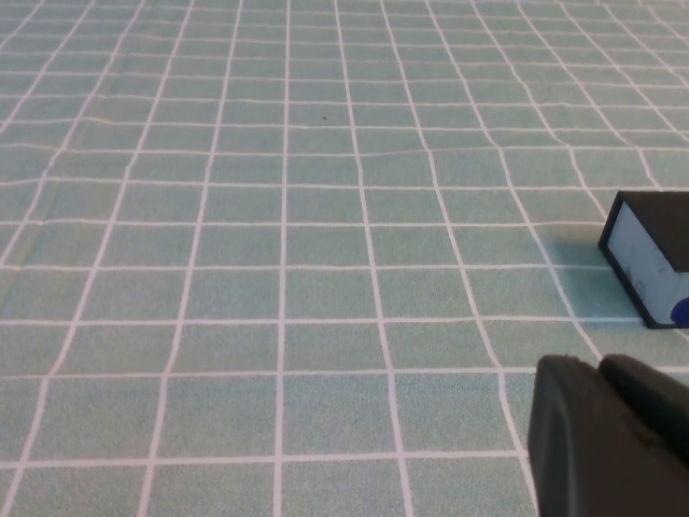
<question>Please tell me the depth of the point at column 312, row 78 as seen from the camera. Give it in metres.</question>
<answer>0.536 m.</answer>
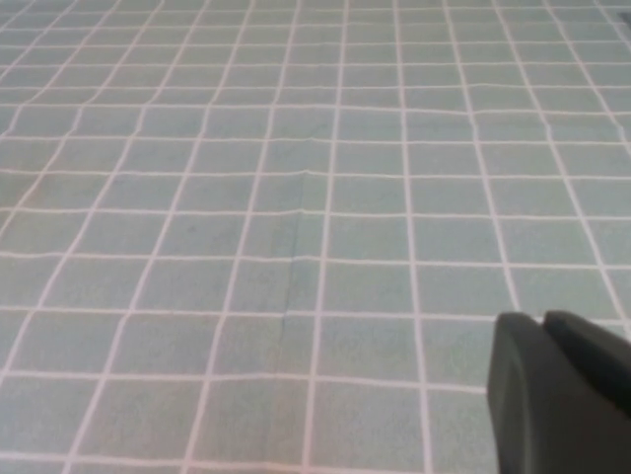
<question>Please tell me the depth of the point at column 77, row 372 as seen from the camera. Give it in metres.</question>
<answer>0.304 m.</answer>
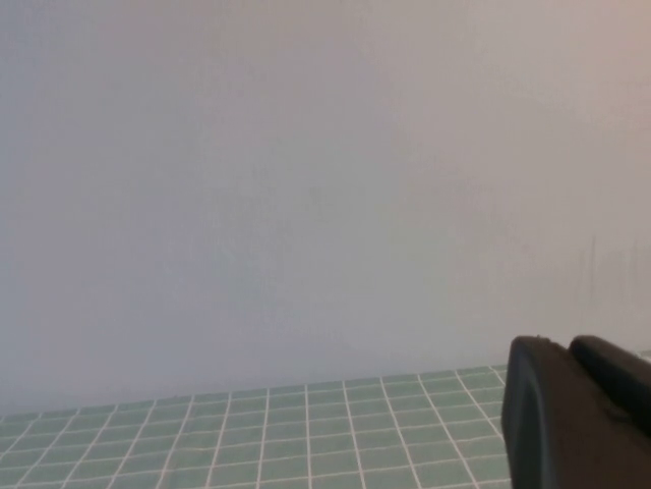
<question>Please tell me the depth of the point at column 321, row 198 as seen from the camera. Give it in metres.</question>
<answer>0.746 m.</answer>
